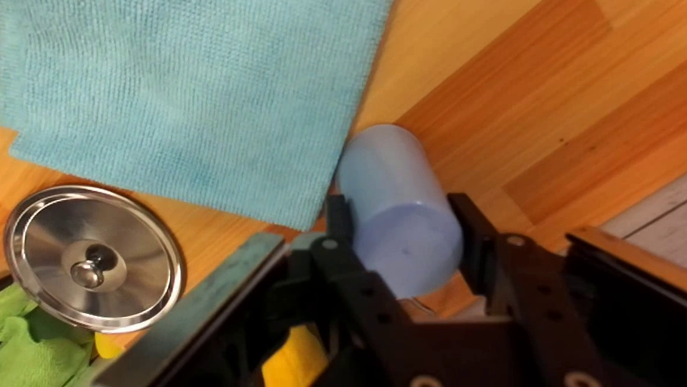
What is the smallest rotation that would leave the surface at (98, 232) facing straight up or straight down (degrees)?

1

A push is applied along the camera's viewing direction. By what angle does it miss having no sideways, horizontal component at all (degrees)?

27

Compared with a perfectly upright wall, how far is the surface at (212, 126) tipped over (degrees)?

81

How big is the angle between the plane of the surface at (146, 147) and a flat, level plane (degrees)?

18

